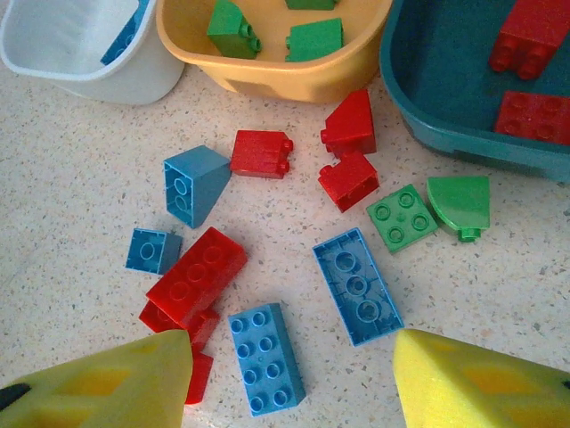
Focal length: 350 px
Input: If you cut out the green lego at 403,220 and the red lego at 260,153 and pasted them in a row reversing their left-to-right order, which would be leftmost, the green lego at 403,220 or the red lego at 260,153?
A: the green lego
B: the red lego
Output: A
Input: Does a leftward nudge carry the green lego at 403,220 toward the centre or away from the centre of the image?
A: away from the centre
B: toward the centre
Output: B
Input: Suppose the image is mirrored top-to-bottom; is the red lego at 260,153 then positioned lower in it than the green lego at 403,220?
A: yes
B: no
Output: A
